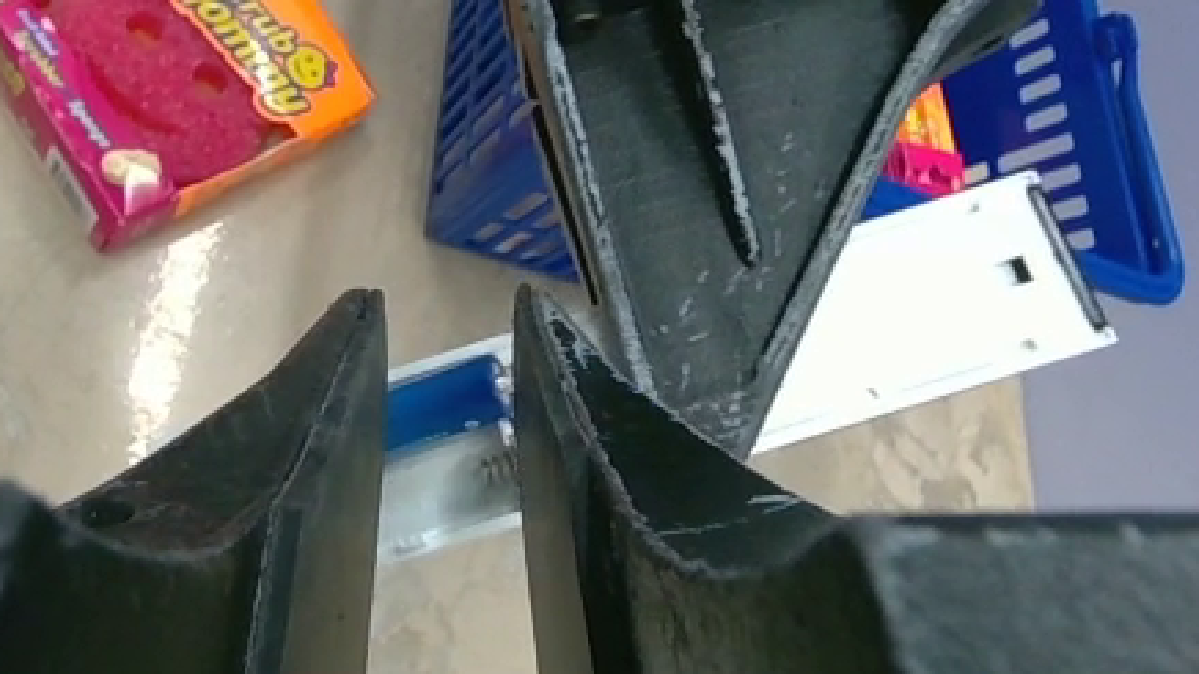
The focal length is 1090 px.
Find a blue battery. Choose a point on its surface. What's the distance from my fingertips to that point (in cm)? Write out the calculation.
Where the fingertips would meet: at (448, 312), depth ≈ 14.9 cm
Blue battery: at (449, 397), depth ≈ 16.8 cm
Forward = object depth − fingertip depth = 16.8 − 14.9 = 1.9 cm
Right of the fingertips ≈ 0.0 cm
Down from the fingertips ≈ 1.6 cm
Distance = √(forward² + right² + down²) = √(1.9² + 0.0² + 1.6²) = 2.5 cm
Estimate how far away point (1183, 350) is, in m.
0.611
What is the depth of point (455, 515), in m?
0.168
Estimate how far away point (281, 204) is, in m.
0.498
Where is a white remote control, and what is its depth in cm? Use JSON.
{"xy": [936, 301], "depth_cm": 16.7}
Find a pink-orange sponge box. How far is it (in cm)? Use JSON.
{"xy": [177, 70], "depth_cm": 45.6}
